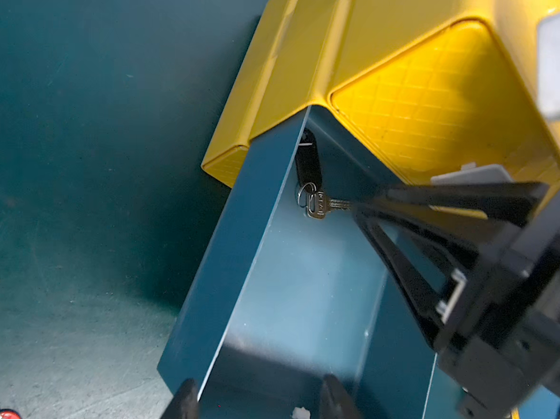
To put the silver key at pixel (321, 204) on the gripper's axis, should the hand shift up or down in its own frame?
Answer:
down
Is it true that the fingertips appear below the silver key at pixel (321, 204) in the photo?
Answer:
yes
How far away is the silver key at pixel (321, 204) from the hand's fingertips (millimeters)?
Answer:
~158 mm
